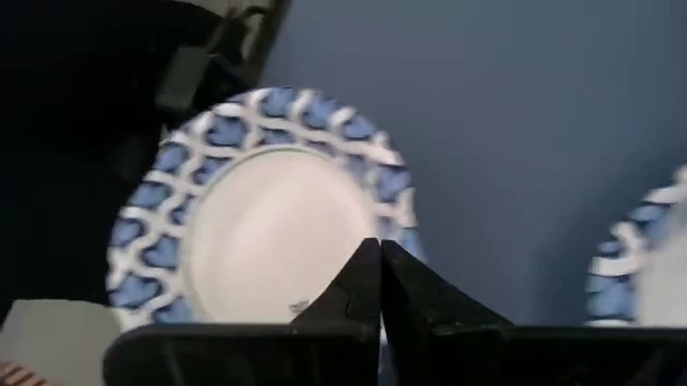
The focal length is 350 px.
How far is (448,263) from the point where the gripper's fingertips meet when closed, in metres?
0.09

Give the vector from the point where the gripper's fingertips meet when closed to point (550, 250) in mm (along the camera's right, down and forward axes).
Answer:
(92, 11, 66)

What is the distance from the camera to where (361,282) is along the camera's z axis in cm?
7.4

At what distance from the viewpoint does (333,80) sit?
0.23 m

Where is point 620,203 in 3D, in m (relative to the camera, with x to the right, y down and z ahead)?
(0.137, 0.006, 0.173)

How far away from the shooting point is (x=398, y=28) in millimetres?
238

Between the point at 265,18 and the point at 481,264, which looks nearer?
the point at 481,264

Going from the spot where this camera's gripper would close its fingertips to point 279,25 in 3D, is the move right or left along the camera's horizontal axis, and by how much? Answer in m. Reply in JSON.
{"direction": "left", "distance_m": 0.064}

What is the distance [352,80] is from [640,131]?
0.17m

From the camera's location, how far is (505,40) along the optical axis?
21.7 centimetres

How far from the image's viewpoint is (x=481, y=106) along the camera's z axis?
0.676 ft

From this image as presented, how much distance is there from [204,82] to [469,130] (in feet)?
0.54

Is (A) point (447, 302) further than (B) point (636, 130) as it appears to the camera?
No

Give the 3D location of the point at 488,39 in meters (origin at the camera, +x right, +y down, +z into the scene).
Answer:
(0.089, -0.097, 0.219)

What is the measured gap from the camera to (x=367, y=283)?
0.07 meters

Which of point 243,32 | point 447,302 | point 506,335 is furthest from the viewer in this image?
point 243,32

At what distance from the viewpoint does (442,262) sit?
18.7cm

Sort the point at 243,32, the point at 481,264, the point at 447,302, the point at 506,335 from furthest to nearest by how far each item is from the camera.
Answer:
the point at 243,32
the point at 481,264
the point at 447,302
the point at 506,335

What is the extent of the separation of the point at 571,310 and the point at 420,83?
0.497 ft

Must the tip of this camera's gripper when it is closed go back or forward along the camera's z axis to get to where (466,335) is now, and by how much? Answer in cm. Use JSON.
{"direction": "back", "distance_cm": 6.5}

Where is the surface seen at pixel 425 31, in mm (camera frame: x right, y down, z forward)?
(51, -108, 233)

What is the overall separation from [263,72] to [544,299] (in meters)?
0.23

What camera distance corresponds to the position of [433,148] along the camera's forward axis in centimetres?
20.6

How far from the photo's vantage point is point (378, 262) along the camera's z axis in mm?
86

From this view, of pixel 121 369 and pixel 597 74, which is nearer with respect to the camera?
pixel 121 369

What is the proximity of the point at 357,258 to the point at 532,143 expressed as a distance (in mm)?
152

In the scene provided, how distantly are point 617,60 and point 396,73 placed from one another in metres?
0.13
